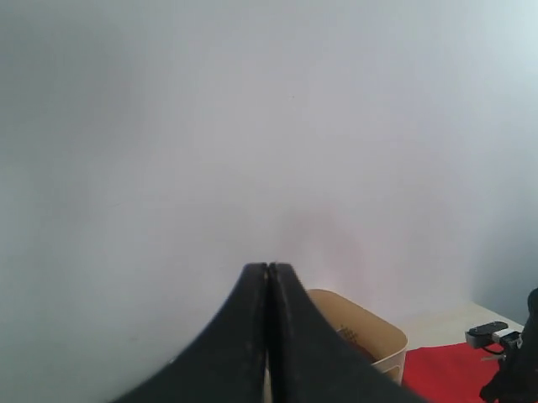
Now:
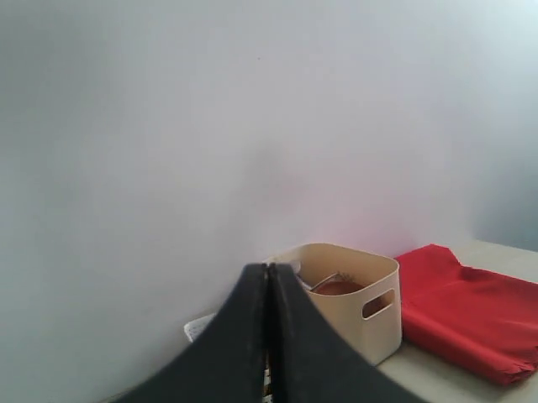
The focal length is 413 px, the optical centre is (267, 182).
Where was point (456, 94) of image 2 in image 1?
[488, 154]
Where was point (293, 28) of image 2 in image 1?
[337, 69]
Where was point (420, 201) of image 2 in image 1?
[433, 258]
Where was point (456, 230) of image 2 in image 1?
[463, 290]
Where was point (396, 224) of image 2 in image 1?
[405, 278]
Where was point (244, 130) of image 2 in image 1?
[269, 168]
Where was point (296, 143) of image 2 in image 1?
[319, 186]
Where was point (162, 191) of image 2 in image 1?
[176, 221]
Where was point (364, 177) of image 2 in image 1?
[381, 228]
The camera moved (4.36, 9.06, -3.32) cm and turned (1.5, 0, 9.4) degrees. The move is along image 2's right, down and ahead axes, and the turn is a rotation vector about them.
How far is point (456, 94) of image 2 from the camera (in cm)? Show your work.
In image 1: (488, 154)
Lens distortion: small
Without the rotation = (488, 154) rotated by (-1.5, 0, -9.4) degrees = (481, 129)
Parallax in y = 129 − 94 = 35 px
Pixels from centre = 129 − 182 = -53 px
Depth = (focal length × move down − pixels from centre × move ahead) / parallax = (413 × 9.06 − (-53) × (-3.32)) / 35 = (3741.78 − 175.96) / 35 = 3565.82 / 35 = 101.9 cm
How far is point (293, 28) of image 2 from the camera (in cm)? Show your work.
In image 1: (337, 69)
Lens distortion: small
Without the rotation = (337, 69) rotated by (-1.5, 0, -9.4) degrees = (318, 71)
Parallax in y = 71 − 28 = 43 px
Pixels from centre = 71 − 182 = -111 px
Depth = (focal length × move down − pixels from centre × move ahead) / parallax = (413 × 9.06 − (-111) × (-3.32)) / 43 = (3741.78 − 368.52) / 43 = 3373.26 / 43 = 78.4 cm
